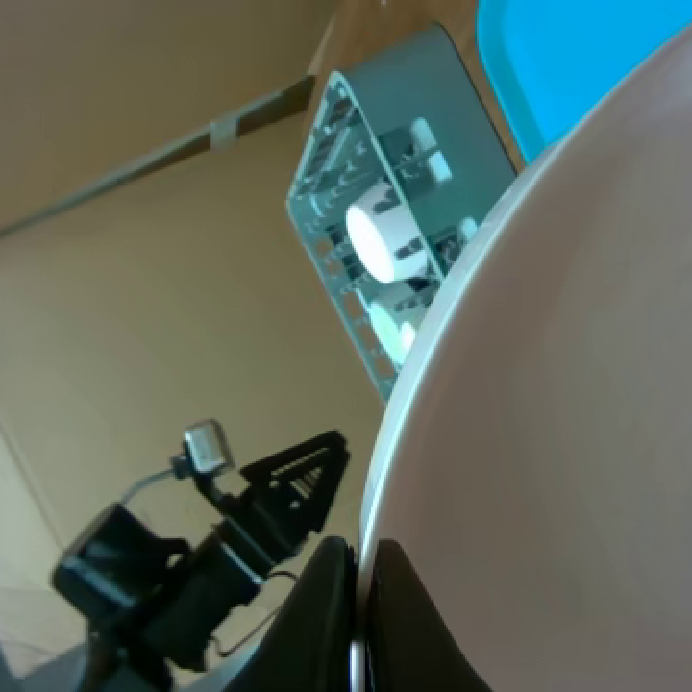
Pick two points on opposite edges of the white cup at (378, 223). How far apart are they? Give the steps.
True size ≈ 10.5 cm
Edge pixels: (364, 194), (406, 278)
Size in pixels = √((406 − 364)² + (278 − 194)²) = 94 px
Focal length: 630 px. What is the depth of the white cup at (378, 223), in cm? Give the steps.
Depth = focal length × true size ÷ size in pixels = 630 × 10.5 ÷ 94 = 70.4 cm
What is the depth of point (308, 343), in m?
1.206
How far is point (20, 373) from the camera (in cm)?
111.9
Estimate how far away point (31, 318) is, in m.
1.122
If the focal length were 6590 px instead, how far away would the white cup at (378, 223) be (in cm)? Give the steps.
Depth = focal length × true size ÷ size in pixels = 6590 × 10.5 ÷ 94 = 736.1 cm
